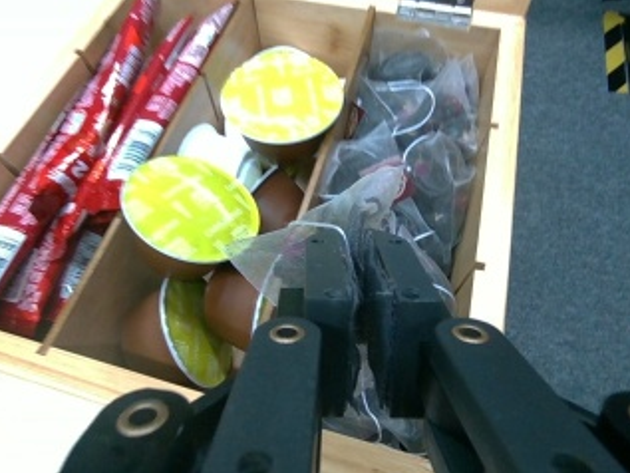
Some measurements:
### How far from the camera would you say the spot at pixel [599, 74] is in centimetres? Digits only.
107.9

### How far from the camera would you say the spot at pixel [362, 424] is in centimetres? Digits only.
15.2

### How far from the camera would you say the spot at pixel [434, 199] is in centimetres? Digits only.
18.8

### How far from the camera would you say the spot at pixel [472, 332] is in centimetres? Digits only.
7.3

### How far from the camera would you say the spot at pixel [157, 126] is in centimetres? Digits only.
18.9

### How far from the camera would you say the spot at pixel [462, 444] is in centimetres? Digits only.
6.8

